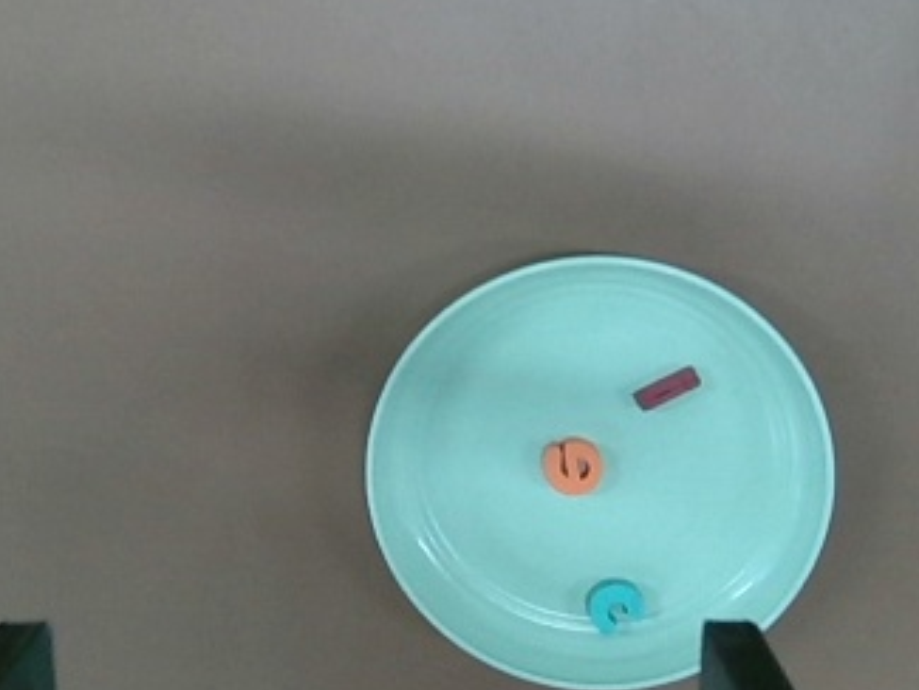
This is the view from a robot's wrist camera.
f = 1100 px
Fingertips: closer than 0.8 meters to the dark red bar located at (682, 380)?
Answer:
yes
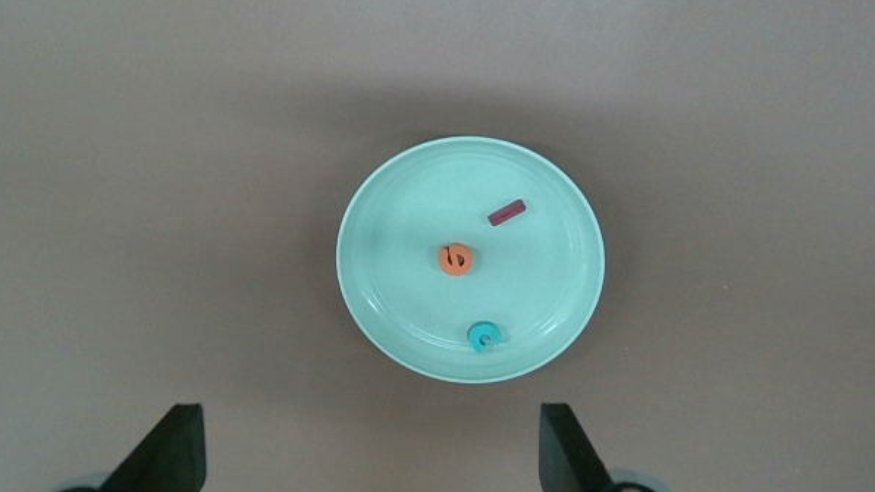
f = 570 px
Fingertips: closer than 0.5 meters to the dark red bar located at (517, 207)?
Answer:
yes
